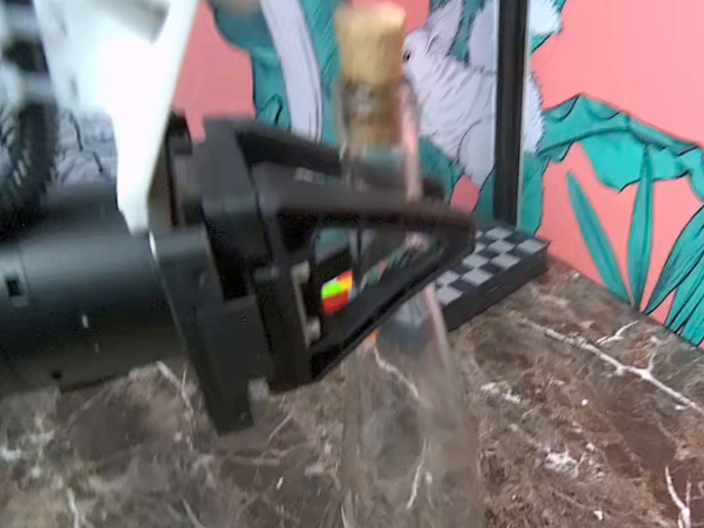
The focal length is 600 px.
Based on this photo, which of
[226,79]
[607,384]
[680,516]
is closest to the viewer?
[680,516]

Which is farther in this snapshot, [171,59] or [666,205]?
[666,205]

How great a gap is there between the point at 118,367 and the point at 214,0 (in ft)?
0.320

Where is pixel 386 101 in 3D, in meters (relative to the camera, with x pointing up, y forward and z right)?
(0.046, 0.197, 0.013)

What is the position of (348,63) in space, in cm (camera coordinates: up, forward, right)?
(5.5, 19.7, 0.2)

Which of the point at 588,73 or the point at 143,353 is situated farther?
the point at 588,73

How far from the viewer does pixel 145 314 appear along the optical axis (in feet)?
0.594

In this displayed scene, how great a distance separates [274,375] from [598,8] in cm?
66.9

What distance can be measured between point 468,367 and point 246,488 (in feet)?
0.782

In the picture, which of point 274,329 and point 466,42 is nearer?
point 274,329

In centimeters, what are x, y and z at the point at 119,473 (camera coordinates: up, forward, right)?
(-16.5, 53.8, -18.4)

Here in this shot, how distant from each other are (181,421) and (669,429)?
44.9 centimetres

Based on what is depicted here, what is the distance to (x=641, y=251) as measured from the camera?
2.260 feet

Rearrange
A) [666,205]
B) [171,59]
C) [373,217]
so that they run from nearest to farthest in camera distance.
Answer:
[171,59], [373,217], [666,205]

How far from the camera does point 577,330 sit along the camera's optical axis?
64.3 cm

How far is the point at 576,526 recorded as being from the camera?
41.6 centimetres

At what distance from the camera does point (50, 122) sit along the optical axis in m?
0.184

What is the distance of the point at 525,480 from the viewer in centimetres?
46.5

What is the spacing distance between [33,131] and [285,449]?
0.398 meters

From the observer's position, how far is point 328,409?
0.577 m

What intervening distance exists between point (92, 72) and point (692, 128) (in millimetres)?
604

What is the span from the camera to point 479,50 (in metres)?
0.833

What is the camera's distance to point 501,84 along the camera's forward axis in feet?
2.807
